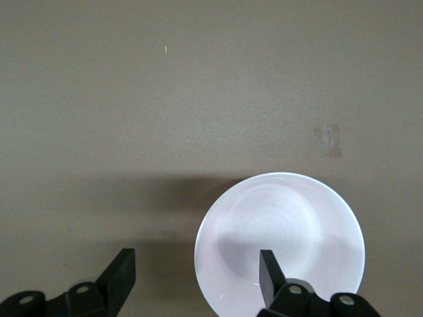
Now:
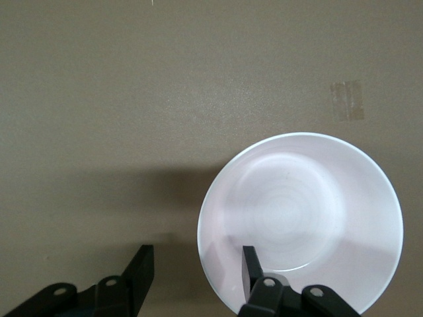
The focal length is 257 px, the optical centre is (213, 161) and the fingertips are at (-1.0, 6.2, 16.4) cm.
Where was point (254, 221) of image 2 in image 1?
[243, 238]
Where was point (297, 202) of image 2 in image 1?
[282, 225]
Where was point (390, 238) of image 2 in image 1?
[356, 255]
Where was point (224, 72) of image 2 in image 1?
[223, 112]
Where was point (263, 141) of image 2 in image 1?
[255, 177]
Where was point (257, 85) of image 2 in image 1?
[251, 124]
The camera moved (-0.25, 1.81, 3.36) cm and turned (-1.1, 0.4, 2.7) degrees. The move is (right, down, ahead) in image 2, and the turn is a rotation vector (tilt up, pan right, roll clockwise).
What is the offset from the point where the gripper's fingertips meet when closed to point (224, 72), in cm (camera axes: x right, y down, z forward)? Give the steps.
Same point in image 1: (223, 112)
Lens distortion: small
Without the rotation = (223, 112) rotated by (1.1, -0.4, -2.7) degrees = (219, 107)
Disparity in y = 107 − 72 = 35 px
Pixels from centre = 107 − 161 = -54 px
Depth = (focal length × move down − pixels from centre × move ahead) ÷ disparity = (257 × 1.81 − (-54) × 3.36) ÷ 35 = (465.17 − (-181.44)) ÷ 35 = 646.61 ÷ 35 = 18.5 cm
Right of the camera = (x − centre x) × depth ÷ focal length = (224 − 213) × 18.5 ÷ 257 = 0.8 cm
Down from the camera = (y − centre y) × depth ÷ focal length = (72 − 161) × 18.5 ÷ 257 = -6.4 cm
Offset = (right, down, depth) − fingertips = (0.8, -6.4, 18.5) − (-1.0, 6.2, 16.4) = (1.8, -12.6, 2.1) cm
Between the fingers? no
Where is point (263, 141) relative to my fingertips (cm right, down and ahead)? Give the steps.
Same point in image 1: (255, 177)
Lens distortion: small
Without the rotation = (255, 177) rotated by (1.1, -0.4, -2.7) degrees = (254, 170)
Disparity in y = 170 − 141 = 29 px
Pixels from centre = 170 − 161 = 9 px
Depth = (focal length × move down − pixels from centre × move ahead) ÷ disparity = (257 × 1.81 − 9 × 3.36) ÷ 29 = (465.17 − 30.24) ÷ 29 = 434.93 ÷ 29 = 15.0 cm
Right of the camera = (x − centre x) × depth ÷ focal length = (263 − 213) × 15.0 ÷ 257 = 2.9 cm
Down from the camera = (y − centre y) × depth ÷ focal length = (141 − 161) × 15.0 ÷ 257 = -1.2 cm
Offset = (right, down, depth) − fingertips = (2.9, -1.2, 15.0) − (-1.0, 6.2, 16.4) = (3.9, -7.4, -1.4) cm
Between the fingers? no
